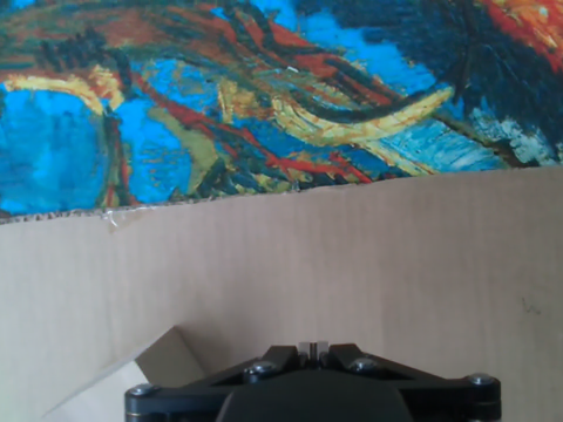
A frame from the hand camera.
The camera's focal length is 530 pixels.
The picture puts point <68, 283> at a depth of 333 mm.
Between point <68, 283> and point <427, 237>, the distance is 217 mm.
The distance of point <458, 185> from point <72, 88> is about 236 mm.
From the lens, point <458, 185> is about 302 mm away.
